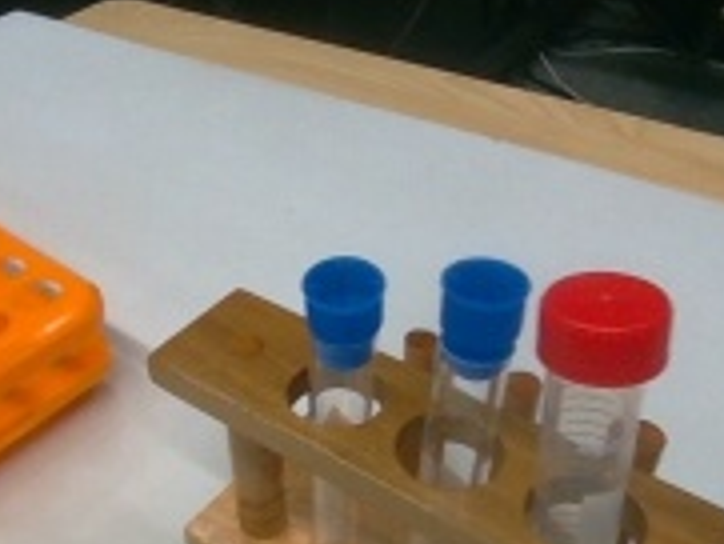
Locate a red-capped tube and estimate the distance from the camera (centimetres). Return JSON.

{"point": [606, 330], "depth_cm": 14.2}

